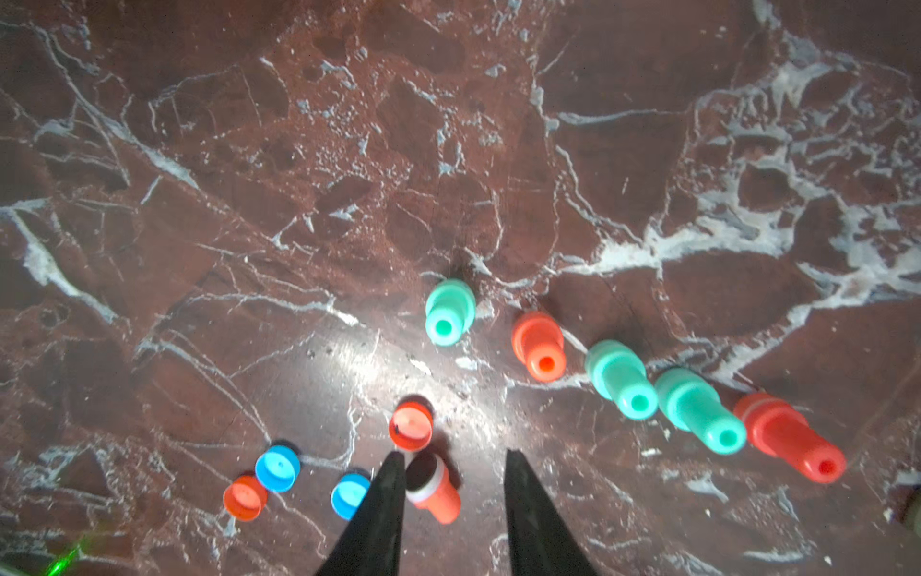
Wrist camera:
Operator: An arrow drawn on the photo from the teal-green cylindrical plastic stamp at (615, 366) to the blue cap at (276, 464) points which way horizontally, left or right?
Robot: left
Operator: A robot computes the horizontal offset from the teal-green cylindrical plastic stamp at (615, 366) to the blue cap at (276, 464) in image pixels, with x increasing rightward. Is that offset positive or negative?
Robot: negative
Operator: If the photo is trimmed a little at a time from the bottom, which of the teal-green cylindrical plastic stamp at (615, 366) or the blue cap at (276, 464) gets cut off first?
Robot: the blue cap
